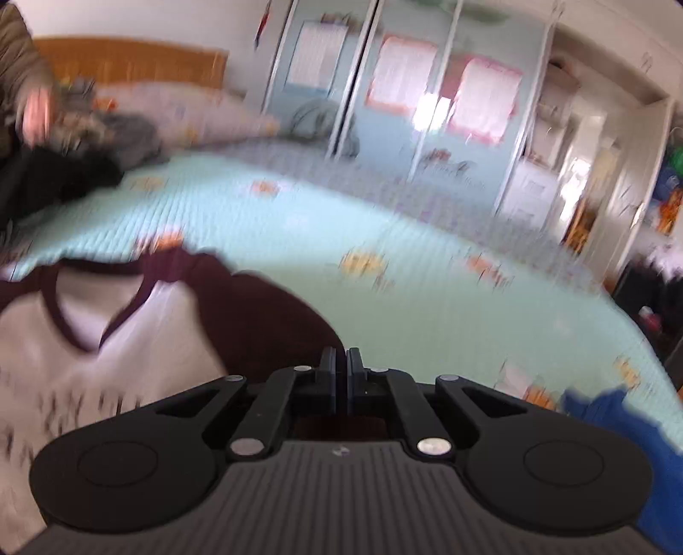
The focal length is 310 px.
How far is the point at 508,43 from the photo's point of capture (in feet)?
5.511

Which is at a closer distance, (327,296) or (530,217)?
(327,296)

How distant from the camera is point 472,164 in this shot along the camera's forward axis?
2.214m

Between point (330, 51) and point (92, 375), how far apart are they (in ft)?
9.236

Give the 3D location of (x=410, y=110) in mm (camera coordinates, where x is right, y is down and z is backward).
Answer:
(571, -1332, -2246)

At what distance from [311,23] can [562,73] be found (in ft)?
6.799

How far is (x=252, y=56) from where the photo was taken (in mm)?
1626

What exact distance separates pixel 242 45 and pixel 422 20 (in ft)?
5.036

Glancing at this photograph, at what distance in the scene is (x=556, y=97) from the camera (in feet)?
5.602

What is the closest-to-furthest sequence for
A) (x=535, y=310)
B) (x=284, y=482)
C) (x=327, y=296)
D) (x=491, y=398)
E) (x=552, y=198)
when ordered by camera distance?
(x=284, y=482)
(x=491, y=398)
(x=327, y=296)
(x=535, y=310)
(x=552, y=198)

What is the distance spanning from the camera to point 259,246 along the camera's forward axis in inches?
14.26

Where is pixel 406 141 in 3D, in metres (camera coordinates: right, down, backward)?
(0.541, -1.084, -2.346)

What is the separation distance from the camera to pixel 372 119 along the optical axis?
7.826 feet

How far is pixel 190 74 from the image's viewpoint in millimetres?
926

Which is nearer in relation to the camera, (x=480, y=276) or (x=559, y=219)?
(x=480, y=276)

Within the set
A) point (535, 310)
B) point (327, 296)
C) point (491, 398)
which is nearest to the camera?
point (491, 398)

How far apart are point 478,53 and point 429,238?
90.75 inches

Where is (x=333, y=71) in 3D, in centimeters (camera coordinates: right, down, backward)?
(-5.7, -172.8, -226.0)

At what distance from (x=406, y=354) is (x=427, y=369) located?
25 mm

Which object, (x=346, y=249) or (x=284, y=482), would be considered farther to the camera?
(x=346, y=249)

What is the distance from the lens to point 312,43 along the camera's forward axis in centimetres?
201.3

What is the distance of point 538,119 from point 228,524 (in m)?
2.703

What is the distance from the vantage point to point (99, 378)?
141 mm
